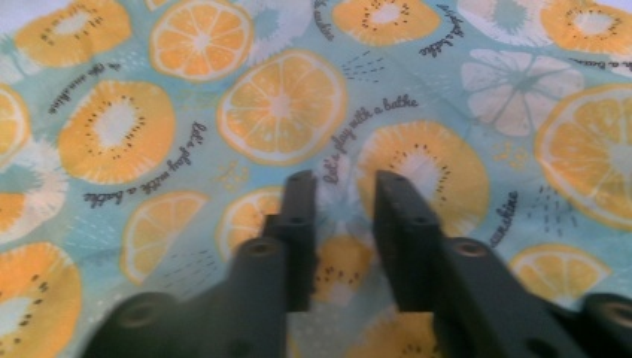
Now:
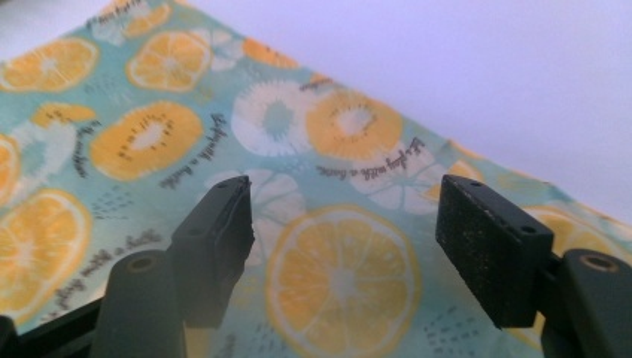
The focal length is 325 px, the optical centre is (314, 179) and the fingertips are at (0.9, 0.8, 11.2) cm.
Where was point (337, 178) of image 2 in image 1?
[596, 67]
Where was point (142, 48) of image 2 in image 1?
out of view
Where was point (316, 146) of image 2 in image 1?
[557, 42]
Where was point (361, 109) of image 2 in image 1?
[594, 14]
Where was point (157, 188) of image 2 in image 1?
[416, 55]
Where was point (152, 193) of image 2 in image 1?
[410, 59]
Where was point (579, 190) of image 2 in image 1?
out of view
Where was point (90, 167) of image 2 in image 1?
[338, 32]
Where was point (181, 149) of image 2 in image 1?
[428, 26]
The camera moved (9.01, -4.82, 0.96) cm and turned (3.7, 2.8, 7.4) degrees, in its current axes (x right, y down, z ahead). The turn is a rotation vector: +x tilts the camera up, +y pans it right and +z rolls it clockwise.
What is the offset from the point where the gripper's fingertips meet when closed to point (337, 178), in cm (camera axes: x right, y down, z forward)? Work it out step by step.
Match in image 1: (596, 67)
Lens distortion: small
With the camera's turn undone = (596, 67) rotated by (-3.7, -2.8, -7.4) degrees = (549, 62)
Disparity in x = 549 - 337 = 212 px
Pixels from centre = 549 - 314 = 235 px
Depth = (focal length * move right - pixels from centre * move ahead) / disparity = (325 * 9.01 - 235 * 0.96) / 212 = (2928.25 - 225.6) / 212 = 2702.65 / 212 = 12.7 cm
Right of the camera = (x - centre x) * depth / focal length = (337 - 314) * 12.7 / 325 = 0.9 cm
Down from the camera = (y - centre y) * depth / focal length = (178 - 179) * 12.7 / 325 = 0.0 cm
From the fingertips = (right, down, depth) - fingertips = (0.9, 0.0, 12.7) - (0.9, 0.8, 11.2) = (0.0, -0.8, 1.5) cm
Would the fingertips close on that exact spot? no
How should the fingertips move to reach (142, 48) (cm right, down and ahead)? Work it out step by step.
Match in image 1: out of view, so can't triangulate
Depth by eye: about 18.2 cm
Right of the camera: about -9.8 cm
Down from the camera: about -7.4 cm
From the fingertips = (right, down, depth) - fingertips = (-9.8, -7.4, 18.2) - (0.9, 0.8, 11.2) = (-10.7, -8.2, 7.0) cm
Would the fingertips close on that exact spot? no
